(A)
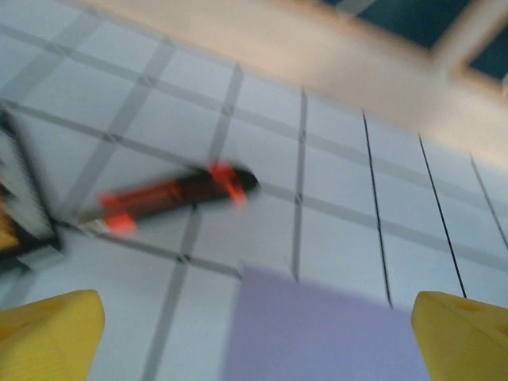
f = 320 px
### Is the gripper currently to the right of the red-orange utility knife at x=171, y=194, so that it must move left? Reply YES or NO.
YES

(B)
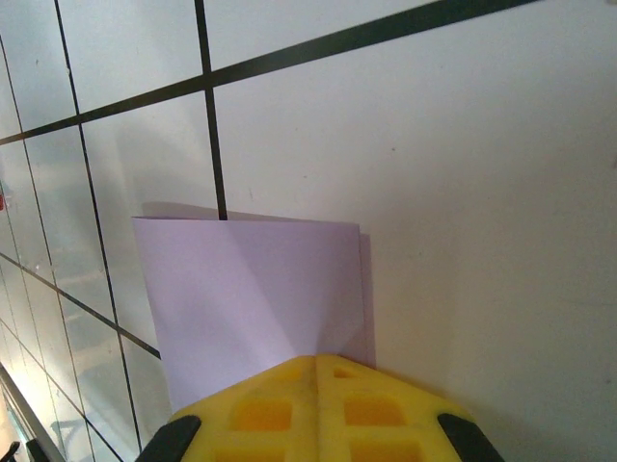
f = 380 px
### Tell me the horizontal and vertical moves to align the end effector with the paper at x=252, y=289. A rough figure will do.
Left 0.02 m / up 0.01 m

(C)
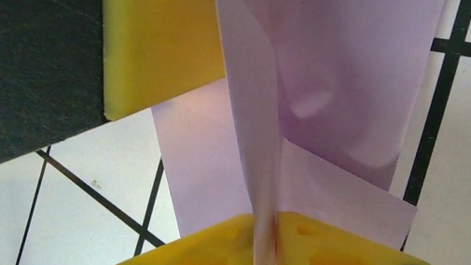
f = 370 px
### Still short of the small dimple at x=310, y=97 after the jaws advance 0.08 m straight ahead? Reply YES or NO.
NO

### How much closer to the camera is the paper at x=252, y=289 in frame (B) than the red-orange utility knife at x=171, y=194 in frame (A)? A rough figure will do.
0.17 m

